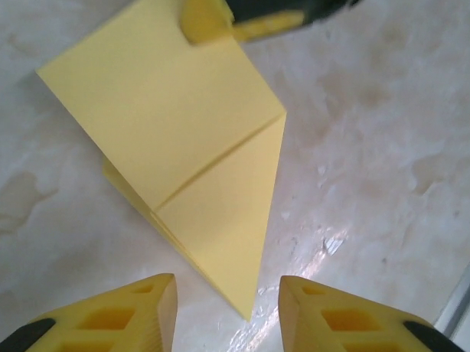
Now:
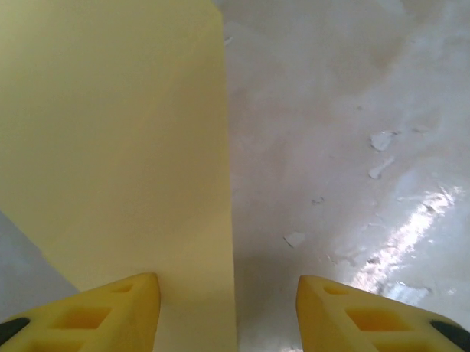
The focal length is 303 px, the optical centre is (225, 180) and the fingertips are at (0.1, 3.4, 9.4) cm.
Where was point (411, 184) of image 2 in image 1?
[334, 191]
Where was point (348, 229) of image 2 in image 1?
[309, 211]
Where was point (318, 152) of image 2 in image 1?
[294, 173]
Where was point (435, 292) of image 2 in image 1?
[345, 241]
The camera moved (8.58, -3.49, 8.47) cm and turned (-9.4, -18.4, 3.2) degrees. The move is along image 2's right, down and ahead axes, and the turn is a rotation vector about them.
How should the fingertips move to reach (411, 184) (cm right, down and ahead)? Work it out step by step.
In image 1: (334, 191)
Lens distortion: small
Corrected for the turn = (334, 191) rotated by (9.4, 18.4, -3.2) degrees = (464, 127)
Disparity in y = 127 − 184 = -57 px
Pixels from centre = 127 − 180 = -53 px
Depth = (focal length × move down − pixels from centre × move ahead) ÷ disparity = (303 × (-3.49) − (-53) × 8.47) ÷ (-57) = (-1057.47 − (-448.91)) ÷ (-57) = -608.56 ÷ (-57) = 10.7 cm
Right of the camera = (x − centre x) × depth ÷ focal length = (411 − 225) × 10.7 ÷ 303 = 6.6 cm
Down from the camera = (y − centre y) × depth ÷ focal length = (184 − 180) × 10.7 ÷ 303 = 0.1 cm
Offset = (right, down, depth) − fingertips = (6.6, 0.1, 10.7) − (0.1, 3.4, 9.4) = (6.5, -3.3, 1.3) cm
Would closing now pinch that exact spot? no
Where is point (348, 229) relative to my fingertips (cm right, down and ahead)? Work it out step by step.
In image 1: (309, 211)
Lens distortion: small
Corrected for the turn = (309, 211) rotated by (9.4, 18.4, -3.2) degrees = (429, 153)
Disparity in x = 429 − 348 = 81 px
Pixels from centre = 429 − 225 = 204 px
Depth = (focal length × move right − pixels from centre × move ahead) ÷ disparity = (303 × 8.58 − 204 × 8.47) ÷ 81 = (2599.74 − 1727.88) ÷ 81 = 871.86 ÷ 81 = 10.8 cm
Right of the camera = (x − centre x) × depth ÷ focal length = (348 − 225) × 10.8 ÷ 303 = 4.4 cm
Down from the camera = (y − centre y) × depth ÷ focal length = (229 − 180) × 10.8 ÷ 303 = 1.7 cm
Offset = (right, down, depth) − fingertips = (4.4, 1.7, 10.8) − (0.1, 3.4, 9.4) = (4.3, -1.7, 1.4) cm
Would closing now pinch that exact spot? no
